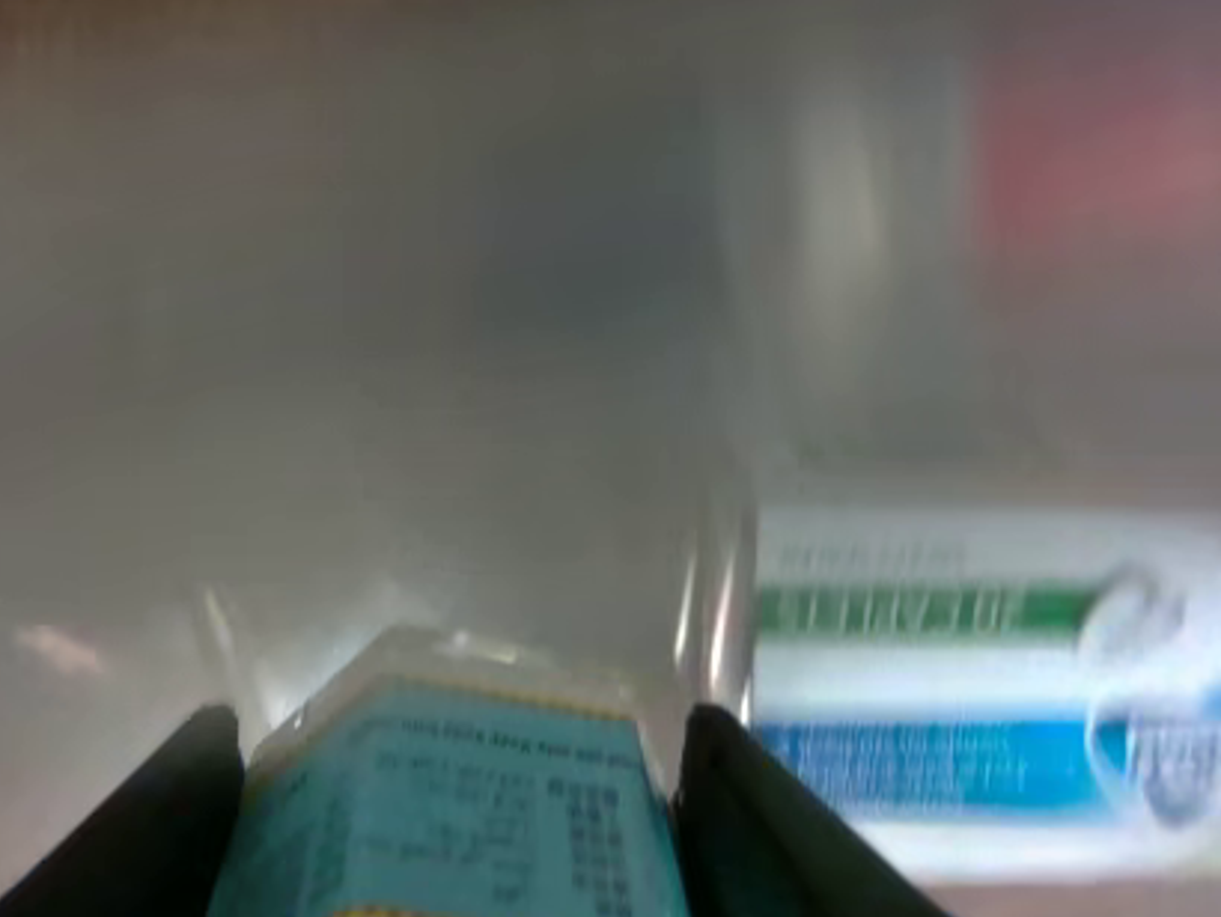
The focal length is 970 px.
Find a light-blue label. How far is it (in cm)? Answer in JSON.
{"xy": [460, 805], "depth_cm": 7.1}
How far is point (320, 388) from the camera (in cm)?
12.1
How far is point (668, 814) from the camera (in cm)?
8.8
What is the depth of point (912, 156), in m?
0.104
